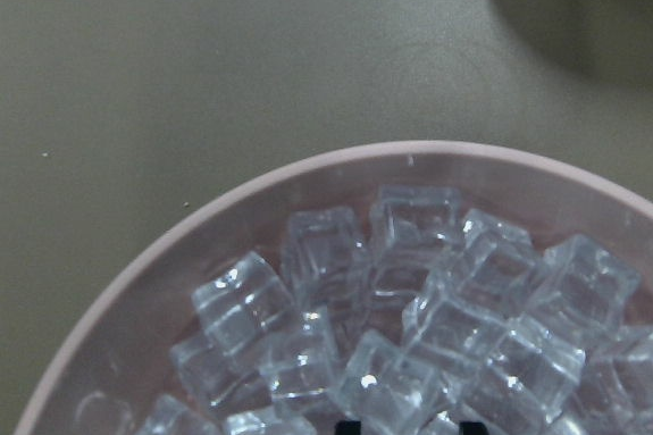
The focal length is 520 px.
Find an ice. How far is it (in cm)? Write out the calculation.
Pixel: (579, 301)
Edges: (559, 335), (602, 249)
Size in pixels = sqrt((602 - 559)^2 + (335 - 249)^2) = 96 px
Actual size ≈ 2.8 cm
Distance from the camera = focal length * actual size / size in pixels = 520 * 2.8 / 96 = 15.2 cm
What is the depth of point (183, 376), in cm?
15.7
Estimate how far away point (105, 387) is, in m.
0.135
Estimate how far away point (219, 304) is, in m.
0.155
